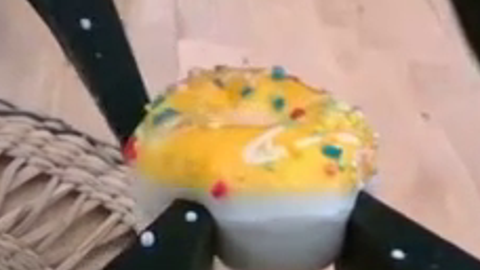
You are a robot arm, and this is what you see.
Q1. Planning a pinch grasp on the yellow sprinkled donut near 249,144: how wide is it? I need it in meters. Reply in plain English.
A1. I'd estimate 0.035 m.

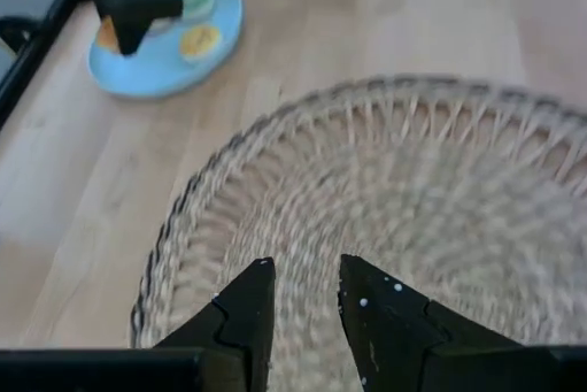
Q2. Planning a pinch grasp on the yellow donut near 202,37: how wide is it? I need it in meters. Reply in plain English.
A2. I'd estimate 0.047 m.

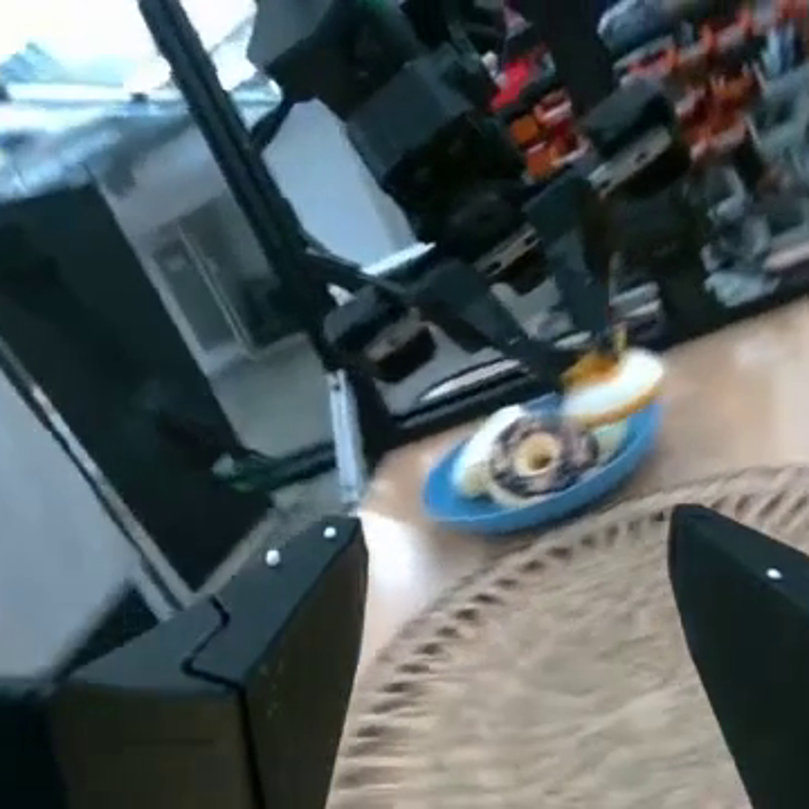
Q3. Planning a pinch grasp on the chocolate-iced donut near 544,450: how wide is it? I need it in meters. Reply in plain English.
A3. I'd estimate 0.078 m.

